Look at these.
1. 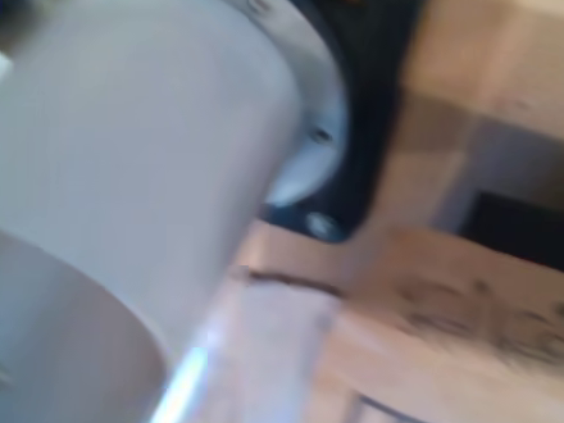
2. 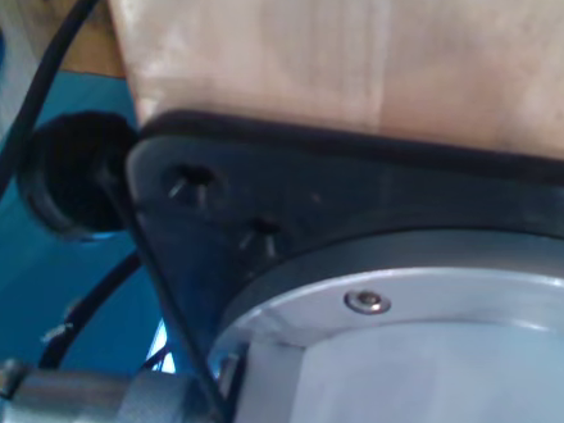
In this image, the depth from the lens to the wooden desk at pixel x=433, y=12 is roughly 4.1 inches.
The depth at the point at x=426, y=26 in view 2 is 4.2 inches.
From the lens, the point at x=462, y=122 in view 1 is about 10.3 inches away.
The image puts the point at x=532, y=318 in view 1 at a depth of 8.3 inches.
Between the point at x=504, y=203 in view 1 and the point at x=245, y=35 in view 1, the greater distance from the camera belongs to the point at x=504, y=203 in view 1.
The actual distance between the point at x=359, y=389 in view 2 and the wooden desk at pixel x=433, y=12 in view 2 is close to 2.6 inches.
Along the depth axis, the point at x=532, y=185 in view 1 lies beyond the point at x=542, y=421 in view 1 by 2.3 inches.
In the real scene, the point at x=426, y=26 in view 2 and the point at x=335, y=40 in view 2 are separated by 0.5 inches, point to point.
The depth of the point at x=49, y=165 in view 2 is 5.6 inches.
